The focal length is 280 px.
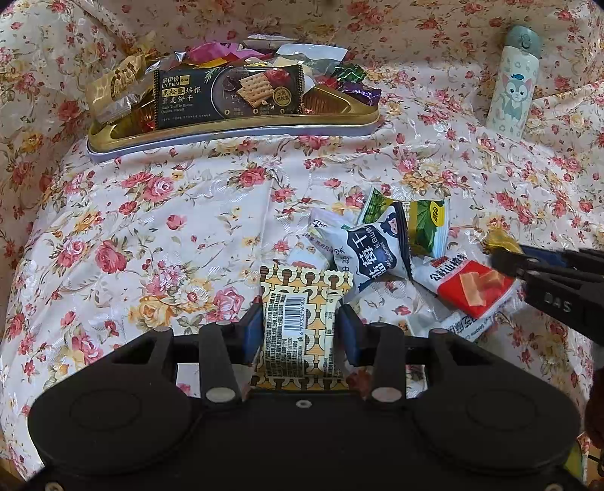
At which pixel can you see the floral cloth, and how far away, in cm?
(170, 212), 20.1 cm

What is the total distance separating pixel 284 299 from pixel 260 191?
0.359ft

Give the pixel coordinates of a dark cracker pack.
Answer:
[227,93]

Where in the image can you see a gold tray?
(234, 130)

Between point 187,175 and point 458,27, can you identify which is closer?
point 187,175

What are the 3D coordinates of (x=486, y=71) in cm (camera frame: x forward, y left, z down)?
(32.7, -30.0, -29.0)

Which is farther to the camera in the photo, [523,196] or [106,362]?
[523,196]

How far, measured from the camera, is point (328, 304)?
0.14 meters

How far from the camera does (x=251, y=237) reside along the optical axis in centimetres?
19.5

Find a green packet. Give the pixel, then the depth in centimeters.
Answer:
[427, 223], 18.0 centimeters

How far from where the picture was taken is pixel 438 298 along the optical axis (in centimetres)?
17.5

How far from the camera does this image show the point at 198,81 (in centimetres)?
20.4

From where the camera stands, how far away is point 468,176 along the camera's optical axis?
0.26 metres

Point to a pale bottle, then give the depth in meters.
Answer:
(512,83), 0.279 meters

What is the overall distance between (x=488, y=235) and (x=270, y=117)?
0.22 metres

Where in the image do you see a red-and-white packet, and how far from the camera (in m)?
[468, 287], 0.155 m

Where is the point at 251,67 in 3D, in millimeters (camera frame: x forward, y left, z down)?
(214, 48, -162)

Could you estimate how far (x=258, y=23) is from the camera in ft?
0.95

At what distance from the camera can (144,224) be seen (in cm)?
19.1

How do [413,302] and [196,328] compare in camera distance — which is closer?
[196,328]

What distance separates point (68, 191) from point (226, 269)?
0.20 metres

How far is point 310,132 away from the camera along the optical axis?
237 mm

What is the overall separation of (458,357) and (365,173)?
19.1 cm
